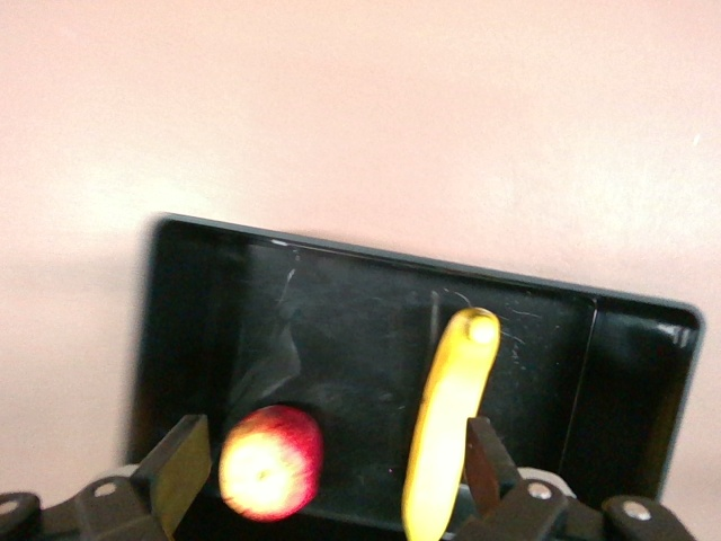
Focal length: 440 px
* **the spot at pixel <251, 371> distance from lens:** 14in
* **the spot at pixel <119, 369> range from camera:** 14in
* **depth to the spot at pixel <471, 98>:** 13in
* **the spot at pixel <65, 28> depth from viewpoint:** 13in
